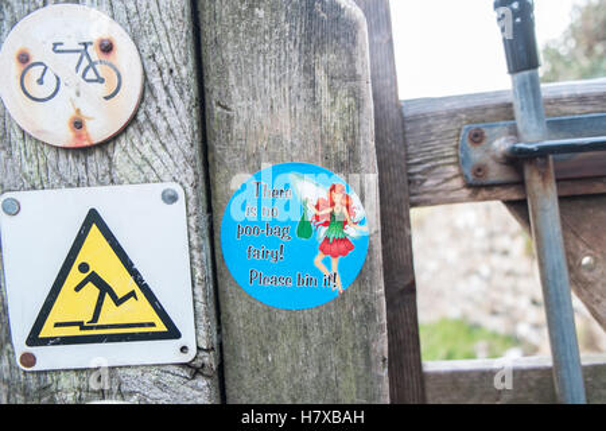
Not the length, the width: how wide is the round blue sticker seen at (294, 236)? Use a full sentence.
The round blue sticker seen at (294, 236) is approximately 8.5 centimeters in width.
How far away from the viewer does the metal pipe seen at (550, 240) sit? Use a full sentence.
The camera sees the metal pipe seen at (550, 240) at a depth of 39.8 centimeters.
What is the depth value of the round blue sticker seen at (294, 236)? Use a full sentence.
From where the picture was taken, the round blue sticker seen at (294, 236) is about 36.4 centimeters away.
